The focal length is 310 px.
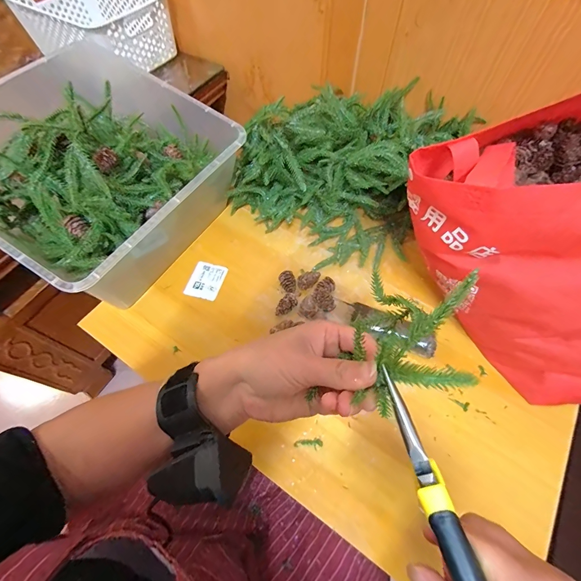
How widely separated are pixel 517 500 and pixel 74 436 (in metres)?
0.43

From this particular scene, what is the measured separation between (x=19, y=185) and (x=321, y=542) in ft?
1.96

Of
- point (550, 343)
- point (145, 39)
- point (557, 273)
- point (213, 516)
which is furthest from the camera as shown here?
point (145, 39)

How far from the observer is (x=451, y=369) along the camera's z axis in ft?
1.31

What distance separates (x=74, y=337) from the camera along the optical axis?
695 mm

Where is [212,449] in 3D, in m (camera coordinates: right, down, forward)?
(-0.050, 0.102, 0.197)

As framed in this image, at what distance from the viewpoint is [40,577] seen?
18.1cm

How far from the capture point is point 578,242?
0.27 metres

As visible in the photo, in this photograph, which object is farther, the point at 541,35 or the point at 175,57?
the point at 175,57

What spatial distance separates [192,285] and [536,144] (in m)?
0.50

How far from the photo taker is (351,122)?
19.87 inches

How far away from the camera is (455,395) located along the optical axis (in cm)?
38.3

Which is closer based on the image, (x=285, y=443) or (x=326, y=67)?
(x=285, y=443)

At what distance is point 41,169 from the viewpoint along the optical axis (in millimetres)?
371

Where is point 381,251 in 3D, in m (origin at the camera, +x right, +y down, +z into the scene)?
(0.143, -0.061, 0.485)

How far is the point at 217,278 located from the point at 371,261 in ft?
0.78

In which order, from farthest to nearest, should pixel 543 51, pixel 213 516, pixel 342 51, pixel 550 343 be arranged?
1. pixel 342 51
2. pixel 543 51
3. pixel 213 516
4. pixel 550 343

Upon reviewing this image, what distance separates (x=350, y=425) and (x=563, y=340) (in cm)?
24.8

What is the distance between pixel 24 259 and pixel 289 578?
1.425ft

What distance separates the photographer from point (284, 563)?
34.3cm

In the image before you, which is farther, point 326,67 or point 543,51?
point 326,67

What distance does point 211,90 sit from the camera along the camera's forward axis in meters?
0.72

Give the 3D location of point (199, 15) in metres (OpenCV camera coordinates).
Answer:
(-0.212, -0.640, 0.718)
